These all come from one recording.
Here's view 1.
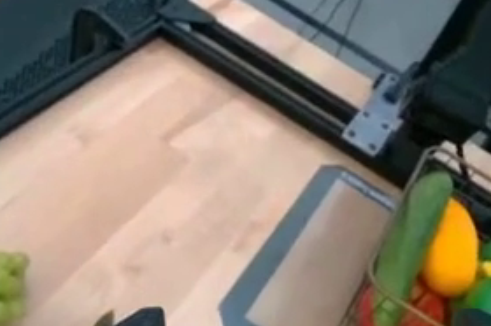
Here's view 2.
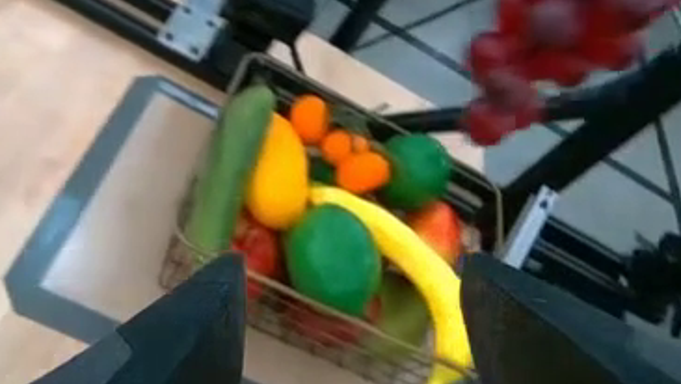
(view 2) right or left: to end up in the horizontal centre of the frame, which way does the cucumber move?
Right.
